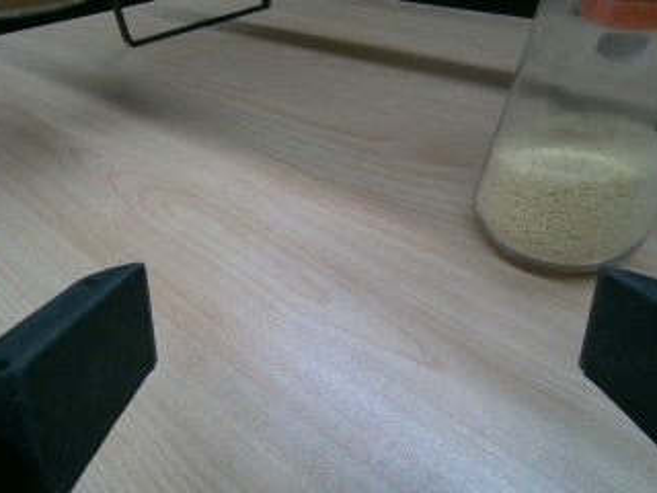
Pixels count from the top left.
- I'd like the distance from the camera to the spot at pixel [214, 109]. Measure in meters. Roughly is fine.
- Close to 0.31 m.
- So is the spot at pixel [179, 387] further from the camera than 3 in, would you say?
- Yes.
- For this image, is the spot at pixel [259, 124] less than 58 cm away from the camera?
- Yes.
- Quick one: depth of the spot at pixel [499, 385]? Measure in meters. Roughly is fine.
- Estimated at 0.14 m.
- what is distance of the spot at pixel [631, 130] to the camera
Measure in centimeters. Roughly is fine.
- Approximately 15 cm.
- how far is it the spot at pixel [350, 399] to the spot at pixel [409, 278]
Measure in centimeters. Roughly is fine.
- Looks like 6 cm.
